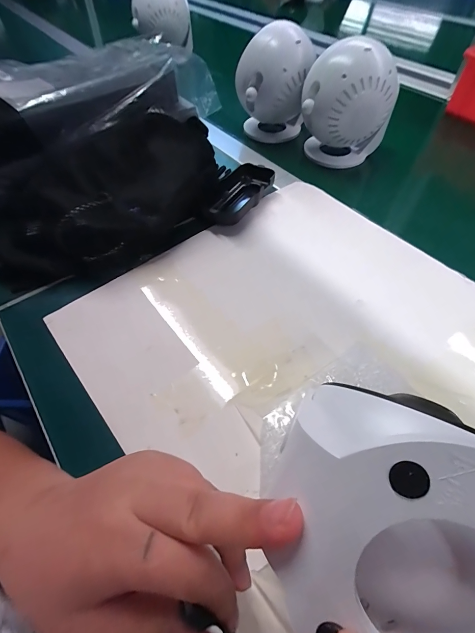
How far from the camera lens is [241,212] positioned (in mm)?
360

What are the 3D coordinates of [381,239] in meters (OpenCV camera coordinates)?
(0.166, -0.089, 0.352)

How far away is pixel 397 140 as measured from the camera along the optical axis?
26.69 inches

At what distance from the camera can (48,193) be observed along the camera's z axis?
29.1 centimetres

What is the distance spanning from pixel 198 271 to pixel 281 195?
0.531 feet

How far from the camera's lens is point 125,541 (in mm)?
115

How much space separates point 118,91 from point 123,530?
44.1 cm

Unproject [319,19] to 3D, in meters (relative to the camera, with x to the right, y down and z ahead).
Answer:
(0.292, -1.057, 1.086)

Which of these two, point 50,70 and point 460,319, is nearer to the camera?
point 460,319

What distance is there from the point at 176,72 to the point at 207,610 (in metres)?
0.522

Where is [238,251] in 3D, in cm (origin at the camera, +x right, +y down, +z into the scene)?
(0.1, -7.3, 33.8)

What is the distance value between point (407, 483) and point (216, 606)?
88 millimetres

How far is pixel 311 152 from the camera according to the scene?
0.455m

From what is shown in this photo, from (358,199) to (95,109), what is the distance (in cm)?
65.0

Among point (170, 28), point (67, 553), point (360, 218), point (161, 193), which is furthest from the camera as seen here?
point (170, 28)

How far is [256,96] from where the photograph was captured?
1.406 ft

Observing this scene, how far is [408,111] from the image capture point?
2.059 ft

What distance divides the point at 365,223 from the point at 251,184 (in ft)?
0.505

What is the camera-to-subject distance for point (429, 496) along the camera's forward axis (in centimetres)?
8.9

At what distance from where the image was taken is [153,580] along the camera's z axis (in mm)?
111

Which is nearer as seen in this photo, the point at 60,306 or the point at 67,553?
the point at 67,553

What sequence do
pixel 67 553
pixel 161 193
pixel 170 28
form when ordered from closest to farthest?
pixel 67 553 → pixel 161 193 → pixel 170 28

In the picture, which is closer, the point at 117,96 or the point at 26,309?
the point at 26,309
